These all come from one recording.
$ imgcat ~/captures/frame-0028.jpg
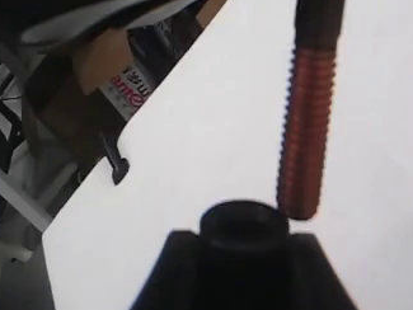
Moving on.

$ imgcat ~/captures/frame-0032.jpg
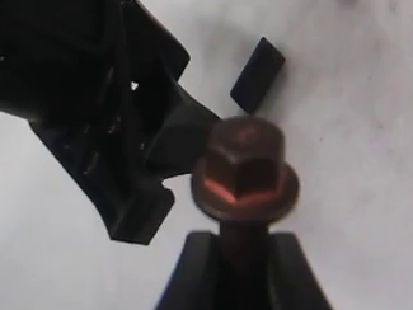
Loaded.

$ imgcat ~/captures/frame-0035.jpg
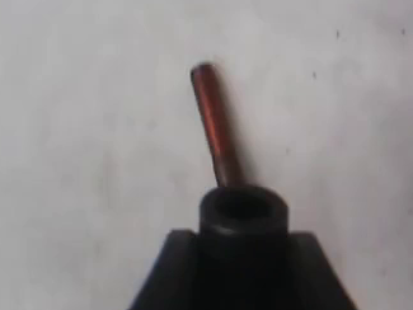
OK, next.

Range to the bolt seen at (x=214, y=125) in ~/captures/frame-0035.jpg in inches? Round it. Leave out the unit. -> 9
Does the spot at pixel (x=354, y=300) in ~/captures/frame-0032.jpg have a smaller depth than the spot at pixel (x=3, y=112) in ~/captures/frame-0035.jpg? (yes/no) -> no
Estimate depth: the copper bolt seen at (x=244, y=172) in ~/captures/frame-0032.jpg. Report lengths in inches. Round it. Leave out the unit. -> 4
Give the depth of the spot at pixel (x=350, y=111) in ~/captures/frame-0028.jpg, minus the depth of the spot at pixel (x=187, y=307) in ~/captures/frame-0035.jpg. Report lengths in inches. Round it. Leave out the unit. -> 13
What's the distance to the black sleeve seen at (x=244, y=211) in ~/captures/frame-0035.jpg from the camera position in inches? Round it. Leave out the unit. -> 5
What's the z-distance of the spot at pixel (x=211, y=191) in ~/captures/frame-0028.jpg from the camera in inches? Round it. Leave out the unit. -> 19
